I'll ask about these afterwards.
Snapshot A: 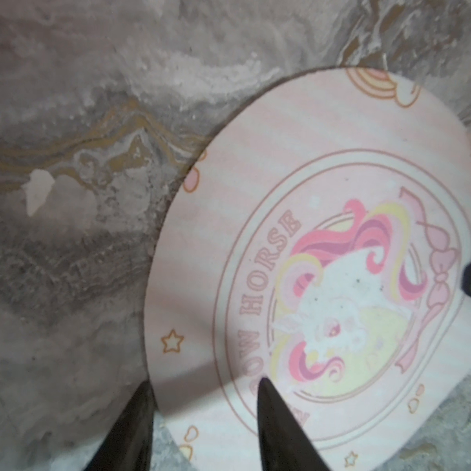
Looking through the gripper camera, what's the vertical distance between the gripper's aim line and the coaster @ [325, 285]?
2.5 cm up
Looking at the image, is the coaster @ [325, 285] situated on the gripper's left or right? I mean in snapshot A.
Right
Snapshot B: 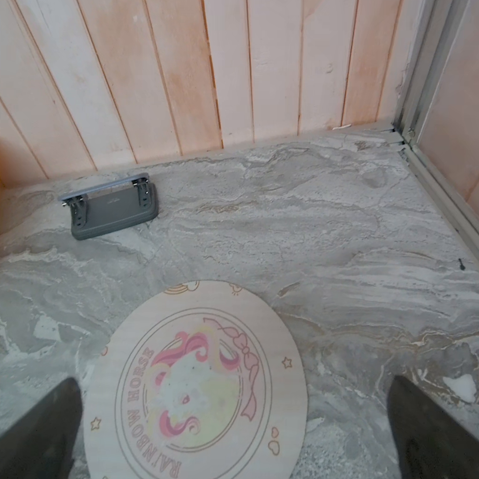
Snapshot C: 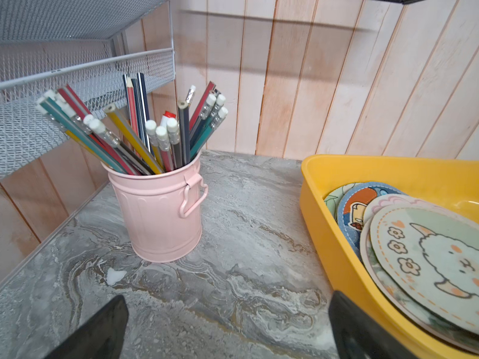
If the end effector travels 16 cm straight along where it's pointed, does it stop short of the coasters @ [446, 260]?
No
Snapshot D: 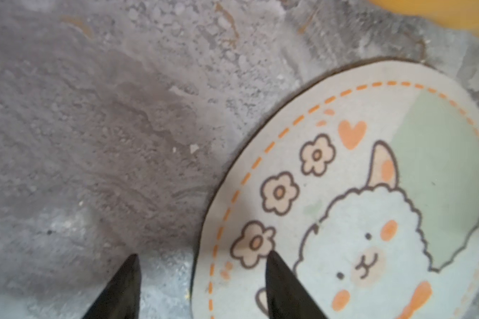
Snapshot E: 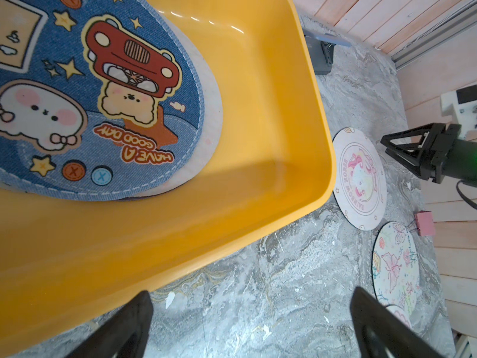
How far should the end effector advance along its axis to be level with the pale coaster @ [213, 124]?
15.9 cm
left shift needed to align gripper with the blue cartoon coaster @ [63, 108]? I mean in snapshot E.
Yes
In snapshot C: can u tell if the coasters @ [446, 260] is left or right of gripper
Right
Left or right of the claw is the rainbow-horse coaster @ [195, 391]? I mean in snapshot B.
Left
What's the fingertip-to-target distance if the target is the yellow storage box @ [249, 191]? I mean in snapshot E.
14.6 cm
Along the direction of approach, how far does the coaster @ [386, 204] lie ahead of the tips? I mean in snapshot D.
2.6 cm
